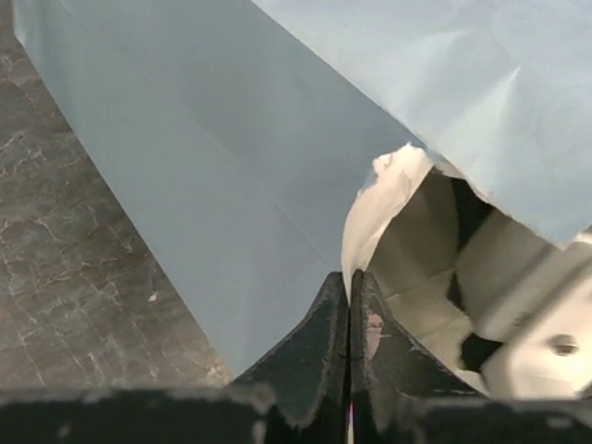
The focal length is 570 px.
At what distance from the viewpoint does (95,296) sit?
33.9 cm

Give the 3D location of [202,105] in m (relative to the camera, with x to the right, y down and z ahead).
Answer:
(-0.030, -0.038, 0.189)

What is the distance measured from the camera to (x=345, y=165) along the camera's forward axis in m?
0.15

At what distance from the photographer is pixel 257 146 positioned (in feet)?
0.57

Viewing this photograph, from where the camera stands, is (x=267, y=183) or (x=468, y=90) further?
(x=267, y=183)

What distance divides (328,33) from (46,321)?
0.25 metres

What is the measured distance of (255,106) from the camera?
0.17m

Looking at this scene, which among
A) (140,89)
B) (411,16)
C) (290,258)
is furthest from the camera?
(140,89)

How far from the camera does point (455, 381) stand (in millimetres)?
79

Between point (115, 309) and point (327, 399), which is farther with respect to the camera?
point (115, 309)

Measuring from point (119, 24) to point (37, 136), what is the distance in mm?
146

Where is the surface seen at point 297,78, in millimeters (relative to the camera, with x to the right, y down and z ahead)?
(1, -39, 154)

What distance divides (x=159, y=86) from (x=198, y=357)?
0.664 feet

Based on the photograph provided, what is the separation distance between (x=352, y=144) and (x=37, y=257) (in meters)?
0.24

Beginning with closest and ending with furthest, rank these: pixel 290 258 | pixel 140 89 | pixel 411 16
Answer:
pixel 411 16 < pixel 290 258 < pixel 140 89

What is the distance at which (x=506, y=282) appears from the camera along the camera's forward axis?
5.15 inches

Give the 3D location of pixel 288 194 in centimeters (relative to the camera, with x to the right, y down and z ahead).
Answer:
(-0.2, -0.8, 16.7)

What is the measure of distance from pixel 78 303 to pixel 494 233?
263mm

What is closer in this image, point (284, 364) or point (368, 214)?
point (284, 364)

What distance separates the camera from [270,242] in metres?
0.18

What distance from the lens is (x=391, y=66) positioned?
0.449ft

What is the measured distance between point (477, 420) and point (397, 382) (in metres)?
0.05

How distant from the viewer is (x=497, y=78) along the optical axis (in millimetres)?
124
